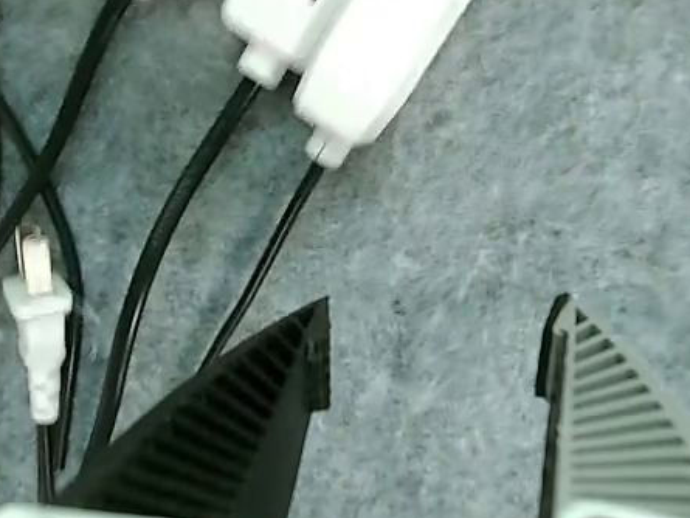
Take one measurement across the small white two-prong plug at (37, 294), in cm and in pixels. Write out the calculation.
Physical span ≈ 4.5 cm
Endpoints: (22, 227), (60, 393)
Apparent span = sqrt((60 - 22)^2 + (393 - 227)^2) = 170 px
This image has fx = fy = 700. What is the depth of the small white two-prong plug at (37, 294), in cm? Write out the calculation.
Distance = focal length * physical span / apparent span = 700 * 4.5 / 170 = 18.5 cm
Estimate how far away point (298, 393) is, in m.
0.12
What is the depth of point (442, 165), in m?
0.18
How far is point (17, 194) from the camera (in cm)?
19.5
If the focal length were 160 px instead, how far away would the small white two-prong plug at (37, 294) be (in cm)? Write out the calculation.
Distance = focal length * physical span / apparent span = 160 * 4.5 / 170 = 4.2 cm
